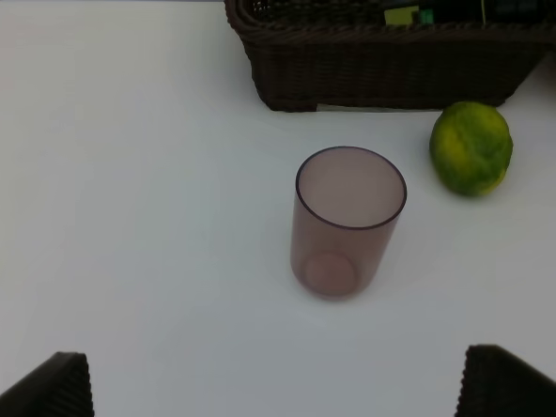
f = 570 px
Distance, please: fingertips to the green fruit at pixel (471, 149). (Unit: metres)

0.355

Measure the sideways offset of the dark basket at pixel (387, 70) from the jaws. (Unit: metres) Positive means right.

0.106

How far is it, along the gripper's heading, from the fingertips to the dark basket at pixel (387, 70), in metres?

0.391

